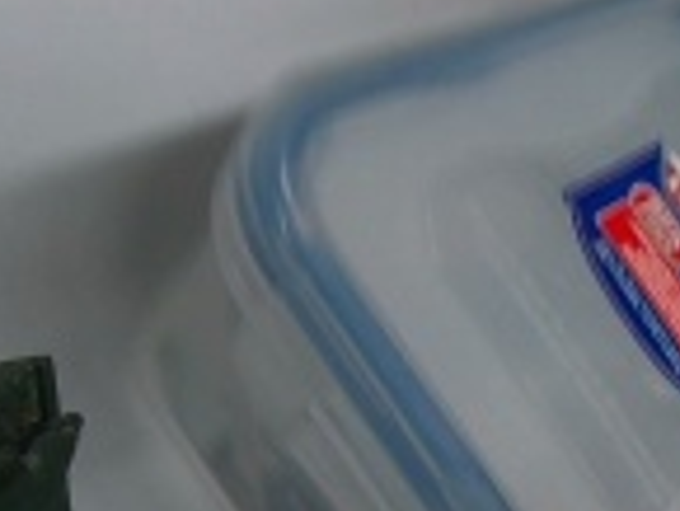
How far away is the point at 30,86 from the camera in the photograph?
166 millimetres

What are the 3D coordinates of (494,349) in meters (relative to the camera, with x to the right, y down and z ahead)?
(0.018, 0.011, 0.116)

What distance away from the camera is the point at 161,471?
0.471 feet

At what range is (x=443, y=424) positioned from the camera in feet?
0.351

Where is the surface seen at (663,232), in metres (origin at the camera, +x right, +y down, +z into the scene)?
(0.047, -0.003, 0.143)

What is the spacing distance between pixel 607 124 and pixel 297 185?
0.192 ft

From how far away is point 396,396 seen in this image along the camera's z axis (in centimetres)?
10.7

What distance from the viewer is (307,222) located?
11.2cm

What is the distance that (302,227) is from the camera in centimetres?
11.1

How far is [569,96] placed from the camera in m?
0.148

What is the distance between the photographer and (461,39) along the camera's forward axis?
142 mm

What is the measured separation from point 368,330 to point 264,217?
0.016 meters

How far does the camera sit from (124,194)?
0.165 meters

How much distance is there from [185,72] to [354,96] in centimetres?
6.6

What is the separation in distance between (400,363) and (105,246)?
0.213 ft

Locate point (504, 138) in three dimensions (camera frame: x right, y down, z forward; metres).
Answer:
(0.022, -0.015, 0.136)
